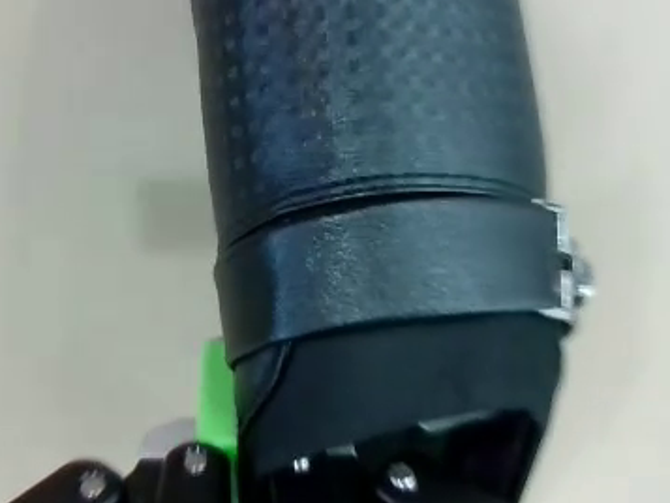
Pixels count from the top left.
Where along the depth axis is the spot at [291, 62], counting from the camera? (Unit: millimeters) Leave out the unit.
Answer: 99
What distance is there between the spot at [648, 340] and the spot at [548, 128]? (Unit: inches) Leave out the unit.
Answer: 4.7
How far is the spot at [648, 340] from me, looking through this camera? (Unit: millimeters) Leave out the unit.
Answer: 301
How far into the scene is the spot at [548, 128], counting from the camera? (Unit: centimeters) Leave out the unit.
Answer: 25.9
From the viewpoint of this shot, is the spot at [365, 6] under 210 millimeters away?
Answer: yes
